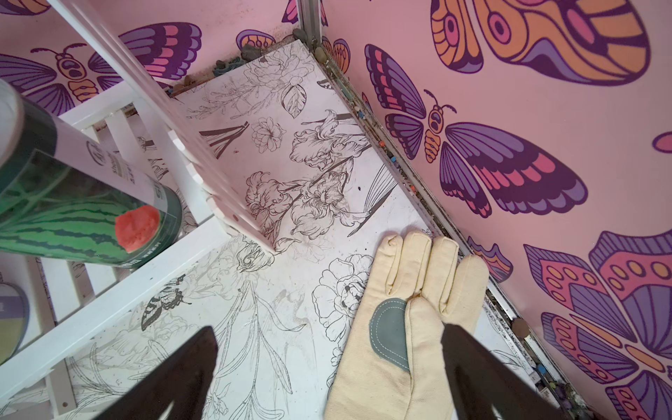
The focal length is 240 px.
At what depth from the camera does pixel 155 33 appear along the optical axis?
0.381 metres

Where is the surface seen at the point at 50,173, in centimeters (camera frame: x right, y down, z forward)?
(-13.7, -1.5, 11.5)

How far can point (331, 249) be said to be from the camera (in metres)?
0.333

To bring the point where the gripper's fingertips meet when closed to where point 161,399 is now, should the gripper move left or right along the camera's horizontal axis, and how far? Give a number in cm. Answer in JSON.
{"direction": "left", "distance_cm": 4.8}

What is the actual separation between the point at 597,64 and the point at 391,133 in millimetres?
283

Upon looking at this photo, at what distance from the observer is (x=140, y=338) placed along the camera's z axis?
305 millimetres

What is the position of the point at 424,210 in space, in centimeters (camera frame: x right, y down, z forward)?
(15.6, 0.6, 39.2)

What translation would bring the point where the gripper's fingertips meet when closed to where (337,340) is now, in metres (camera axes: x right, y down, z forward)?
(0.008, 0.107, 0.202)

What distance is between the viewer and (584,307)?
9.57 inches

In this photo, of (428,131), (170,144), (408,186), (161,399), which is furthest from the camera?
(408,186)

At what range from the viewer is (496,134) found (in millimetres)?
241

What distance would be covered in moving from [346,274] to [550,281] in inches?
9.16

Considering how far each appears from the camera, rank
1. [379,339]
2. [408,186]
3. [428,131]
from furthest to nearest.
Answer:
[408,186] > [428,131] > [379,339]

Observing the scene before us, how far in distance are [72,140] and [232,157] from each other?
261 millimetres

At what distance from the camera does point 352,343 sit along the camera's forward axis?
0.938 feet

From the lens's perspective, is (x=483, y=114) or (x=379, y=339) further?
(x=379, y=339)

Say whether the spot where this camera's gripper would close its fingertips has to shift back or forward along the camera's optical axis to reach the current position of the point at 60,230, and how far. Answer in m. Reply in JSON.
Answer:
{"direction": "forward", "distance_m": 0.032}

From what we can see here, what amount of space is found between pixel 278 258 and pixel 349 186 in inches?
5.67

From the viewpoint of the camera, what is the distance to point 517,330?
0.327 metres

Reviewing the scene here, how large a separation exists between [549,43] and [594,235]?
0.153m

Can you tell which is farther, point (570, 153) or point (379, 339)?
point (379, 339)

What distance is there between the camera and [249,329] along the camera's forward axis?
0.305 m

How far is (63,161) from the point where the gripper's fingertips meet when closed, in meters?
0.155

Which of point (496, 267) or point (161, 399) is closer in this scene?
point (161, 399)

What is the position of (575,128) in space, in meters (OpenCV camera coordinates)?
(0.188, -0.055, 0.180)

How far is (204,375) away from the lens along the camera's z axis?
88mm

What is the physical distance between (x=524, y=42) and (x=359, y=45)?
260mm
